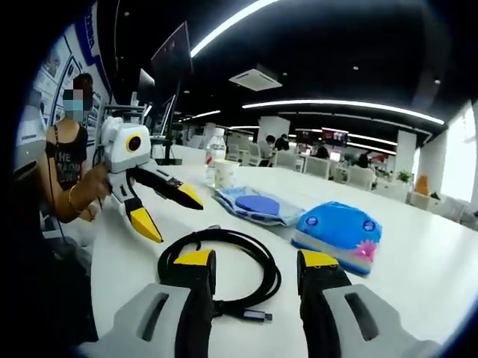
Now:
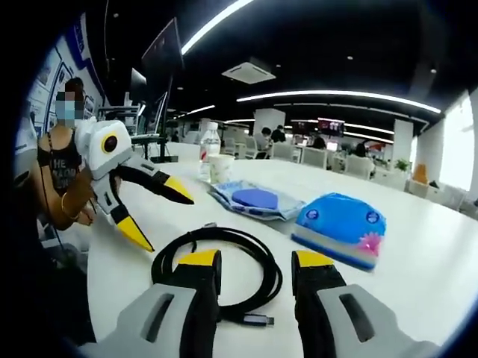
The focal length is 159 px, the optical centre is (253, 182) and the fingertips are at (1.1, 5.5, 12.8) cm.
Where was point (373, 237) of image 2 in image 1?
[369, 244]
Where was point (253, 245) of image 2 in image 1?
[255, 248]
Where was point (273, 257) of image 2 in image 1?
[274, 259]
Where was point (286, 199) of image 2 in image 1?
[287, 206]
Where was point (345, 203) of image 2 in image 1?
[343, 211]
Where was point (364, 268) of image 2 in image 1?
[359, 274]
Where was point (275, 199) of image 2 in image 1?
[277, 206]
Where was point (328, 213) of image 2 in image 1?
[327, 220]
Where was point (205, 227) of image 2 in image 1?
[209, 229]
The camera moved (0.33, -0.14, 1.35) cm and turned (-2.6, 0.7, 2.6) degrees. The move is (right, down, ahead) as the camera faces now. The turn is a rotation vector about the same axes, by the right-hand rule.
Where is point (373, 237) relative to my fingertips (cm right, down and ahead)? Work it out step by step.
Same point in image 1: (369, 244)
Lens distortion: too large to triangulate
Depth by eye ≈ 15.0 cm
Right of the camera ≈ 15.3 cm
Down from the camera ≈ 7.1 cm
Offset = (right, down, depth) − fingertips = (15.3, 7.1, 15.0) − (1.1, 5.5, 12.8) = (14.2, 1.6, 2.2) cm
Is that point where the fingertips would close? no
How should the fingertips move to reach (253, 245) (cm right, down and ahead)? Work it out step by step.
Same point in image 1: (255, 248)
Lens distortion: small
Without the rotation = (255, 248) rotated by (2.6, -0.7, -2.6) degrees = (256, 240)
Shift in y = 240 − 245 = -5 px, too small to triangulate
Depth by eye ≈ 17.9 cm
Right of the camera ≈ 0.0 cm
Down from the camera ≈ 7.6 cm
Offset = (right, down, depth) − fingertips = (0.0, 7.6, 17.9) − (1.1, 5.5, 12.8) = (-1.1, 2.1, 5.1) cm
Is that point where the fingertips would close? no
